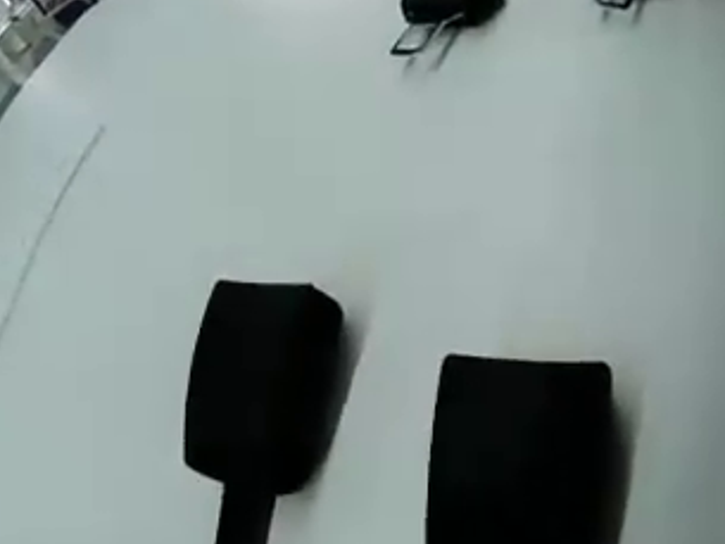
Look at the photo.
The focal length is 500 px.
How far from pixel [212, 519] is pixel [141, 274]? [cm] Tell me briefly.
Approximately 14.7 centimetres.
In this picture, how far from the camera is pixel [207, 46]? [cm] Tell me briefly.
About 39.3 centimetres.
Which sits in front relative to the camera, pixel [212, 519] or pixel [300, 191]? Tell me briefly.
That's pixel [212, 519].
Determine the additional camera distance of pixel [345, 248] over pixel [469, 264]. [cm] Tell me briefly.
Pixel [345, 248] is 2.9 centimetres farther back.
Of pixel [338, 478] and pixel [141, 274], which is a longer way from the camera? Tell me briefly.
Probably pixel [141, 274].
